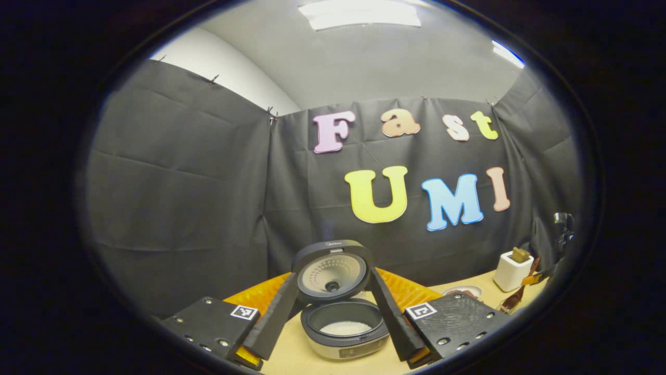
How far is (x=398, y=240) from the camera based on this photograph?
76.4 centimetres

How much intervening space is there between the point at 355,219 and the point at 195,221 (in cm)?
81.7

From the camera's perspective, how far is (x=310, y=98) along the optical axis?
9.881ft

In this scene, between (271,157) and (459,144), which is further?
(271,157)

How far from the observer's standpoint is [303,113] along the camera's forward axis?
1.213 metres

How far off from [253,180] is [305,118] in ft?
2.199

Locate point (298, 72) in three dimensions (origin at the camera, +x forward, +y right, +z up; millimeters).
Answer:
(2320, -648, 2440)

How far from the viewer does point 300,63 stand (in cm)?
211.4

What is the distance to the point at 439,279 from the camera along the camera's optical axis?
629 millimetres

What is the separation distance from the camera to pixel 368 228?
2.713ft

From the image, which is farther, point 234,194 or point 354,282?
point 234,194

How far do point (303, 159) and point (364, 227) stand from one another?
2.061 ft

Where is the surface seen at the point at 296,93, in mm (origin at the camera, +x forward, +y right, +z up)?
(2916, -780, 2263)

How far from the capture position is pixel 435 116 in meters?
0.890

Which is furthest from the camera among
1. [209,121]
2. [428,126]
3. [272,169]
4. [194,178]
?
[272,169]

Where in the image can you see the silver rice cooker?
(345, 333)

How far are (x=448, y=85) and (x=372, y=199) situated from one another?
2704 mm

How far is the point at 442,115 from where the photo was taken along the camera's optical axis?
2.875ft
